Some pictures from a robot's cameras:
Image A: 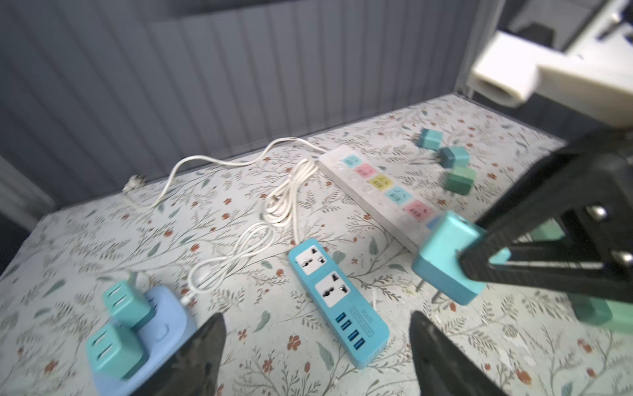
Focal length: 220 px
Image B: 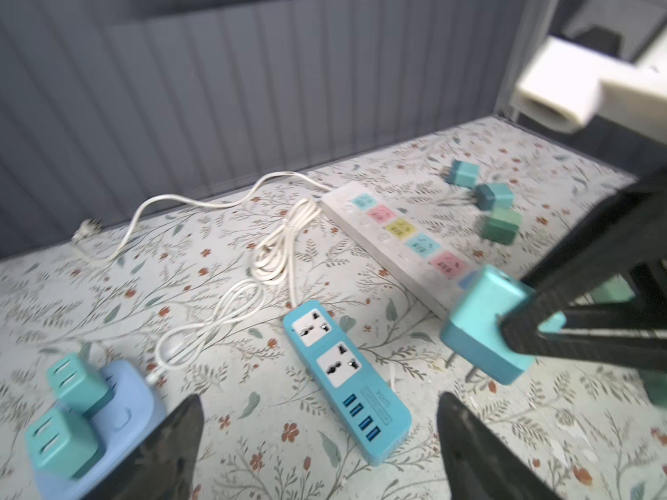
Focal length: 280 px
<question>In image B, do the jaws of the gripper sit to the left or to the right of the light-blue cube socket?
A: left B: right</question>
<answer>A: left</answer>
